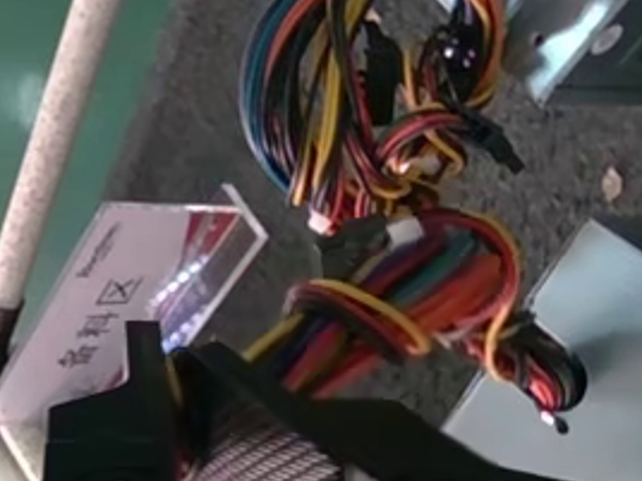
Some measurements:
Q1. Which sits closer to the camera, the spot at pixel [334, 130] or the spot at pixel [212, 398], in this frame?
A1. the spot at pixel [212, 398]

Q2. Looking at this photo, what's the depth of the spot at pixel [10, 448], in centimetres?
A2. about 65.6 cm

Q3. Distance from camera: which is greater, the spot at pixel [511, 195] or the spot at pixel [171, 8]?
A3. the spot at pixel [171, 8]

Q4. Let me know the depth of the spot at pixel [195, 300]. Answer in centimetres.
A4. about 64.0 cm

